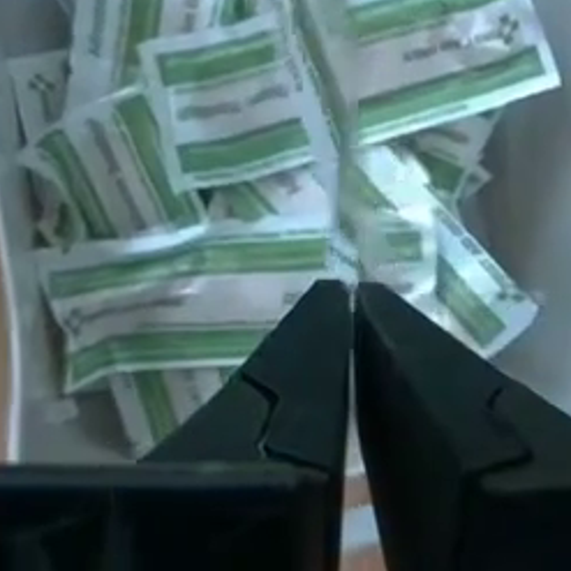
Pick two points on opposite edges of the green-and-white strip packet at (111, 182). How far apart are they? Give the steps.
Physical span ≈ 3.0 cm
Endpoints: (72, 109), (137, 232)
Apparent span = √((137 - 72)² + (232 - 109)²) = 139 px
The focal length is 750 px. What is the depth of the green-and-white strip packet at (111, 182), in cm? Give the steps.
Depth = focal length × physical span / apparent span = 750 × 3.0 / 139 = 16.2 cm
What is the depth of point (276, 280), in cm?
16.6
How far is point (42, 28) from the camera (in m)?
0.191
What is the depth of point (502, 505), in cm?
5.5
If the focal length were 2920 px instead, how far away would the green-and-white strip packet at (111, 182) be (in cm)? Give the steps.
Depth = focal length × physical span / apparent span = 2920 × 3.0 / 139 = 63.0 cm
